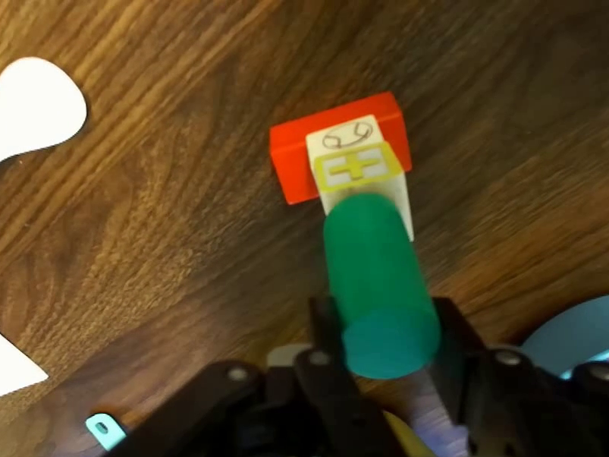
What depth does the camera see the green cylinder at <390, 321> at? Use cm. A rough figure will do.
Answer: ~15 cm
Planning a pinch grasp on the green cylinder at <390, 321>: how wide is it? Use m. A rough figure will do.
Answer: ~0.03 m
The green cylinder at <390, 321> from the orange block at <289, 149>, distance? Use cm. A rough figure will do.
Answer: ~12 cm
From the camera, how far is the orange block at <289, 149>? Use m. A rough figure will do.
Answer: ~0.25 m
